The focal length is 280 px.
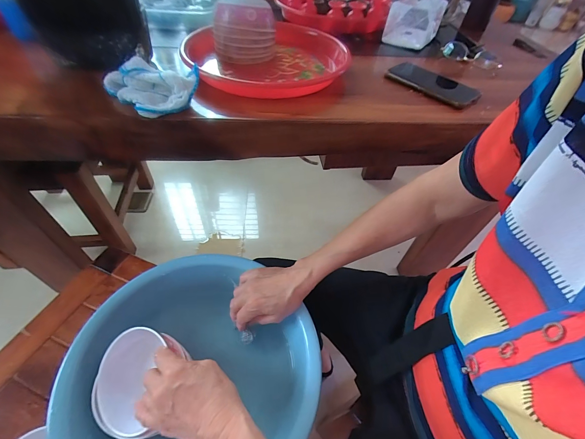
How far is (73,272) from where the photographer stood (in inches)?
34.40

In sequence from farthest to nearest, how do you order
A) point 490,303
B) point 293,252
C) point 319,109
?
point 293,252 > point 319,109 > point 490,303

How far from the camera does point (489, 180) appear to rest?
28.6cm

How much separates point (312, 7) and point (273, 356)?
0.821 meters

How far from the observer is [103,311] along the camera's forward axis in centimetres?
39.5

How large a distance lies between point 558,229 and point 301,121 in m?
0.313

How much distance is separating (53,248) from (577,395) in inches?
40.99

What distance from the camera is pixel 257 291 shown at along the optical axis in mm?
401

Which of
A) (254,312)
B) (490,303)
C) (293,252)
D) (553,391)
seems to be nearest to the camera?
(553,391)

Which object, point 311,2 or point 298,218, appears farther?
point 298,218

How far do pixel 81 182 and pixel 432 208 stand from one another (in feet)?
2.953

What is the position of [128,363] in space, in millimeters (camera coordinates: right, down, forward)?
(-222, 196, 380)

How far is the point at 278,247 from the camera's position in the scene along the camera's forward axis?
46.51 inches

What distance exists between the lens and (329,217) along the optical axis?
124.6 cm

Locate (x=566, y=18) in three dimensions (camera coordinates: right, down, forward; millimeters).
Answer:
(1541, -1128, 1576)

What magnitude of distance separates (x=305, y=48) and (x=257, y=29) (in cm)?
11.3

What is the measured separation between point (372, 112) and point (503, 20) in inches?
68.65

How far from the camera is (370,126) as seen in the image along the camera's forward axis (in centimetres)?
42.9

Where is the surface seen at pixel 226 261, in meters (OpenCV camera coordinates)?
(-0.111, 0.070, 0.467)

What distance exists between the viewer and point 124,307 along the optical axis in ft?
1.357

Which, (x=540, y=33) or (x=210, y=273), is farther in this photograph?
(x=540, y=33)

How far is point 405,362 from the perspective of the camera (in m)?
0.348

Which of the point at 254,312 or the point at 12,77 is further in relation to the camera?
the point at 12,77
